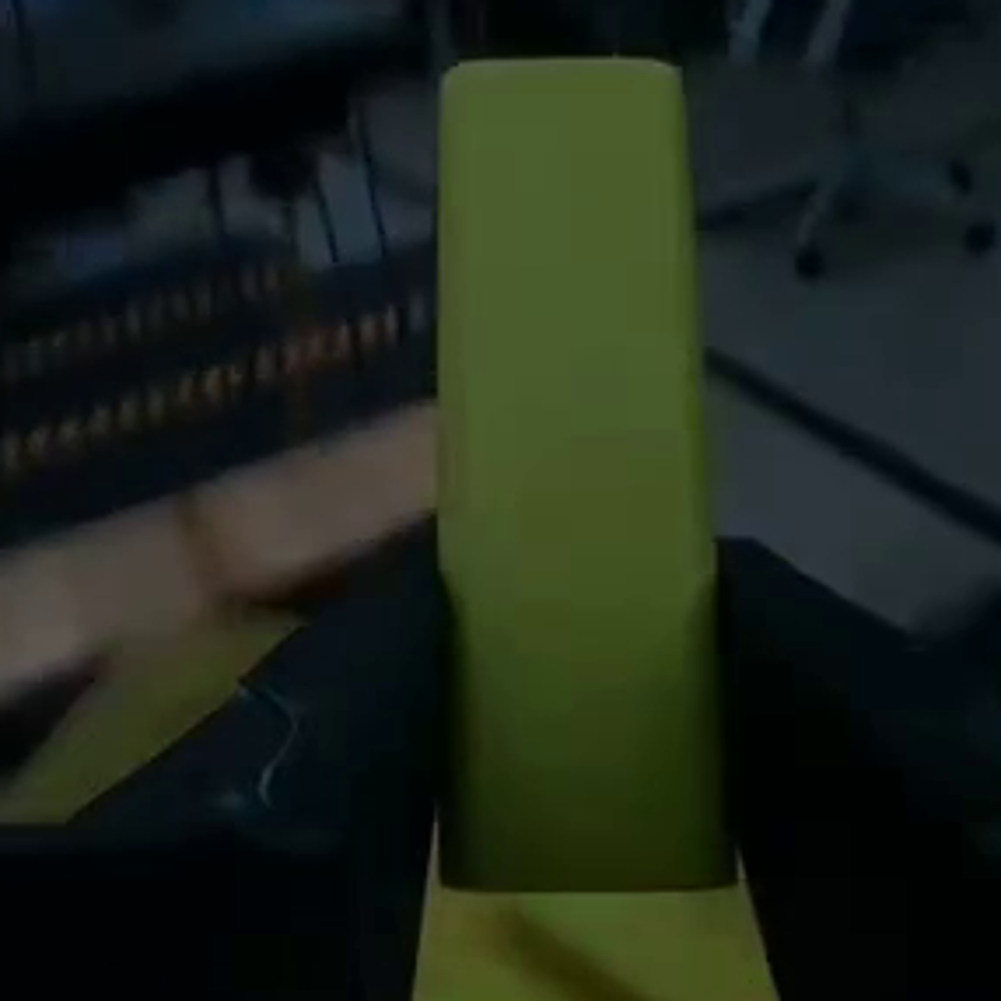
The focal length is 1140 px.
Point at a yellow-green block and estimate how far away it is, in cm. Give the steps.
Pixel: (572, 523)
Opposite edges: (557, 60), (589, 889)
Size in pixels = sqrt((589 - 557)^2 + (889 - 60)^2) = 830 px
Actual size ≈ 7.5 cm
Distance = focal length * actual size / size in pixels = 1140 * 7.5 / 830 = 10.3 cm
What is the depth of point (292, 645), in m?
0.079
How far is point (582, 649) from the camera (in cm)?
9.7
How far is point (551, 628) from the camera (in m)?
0.097
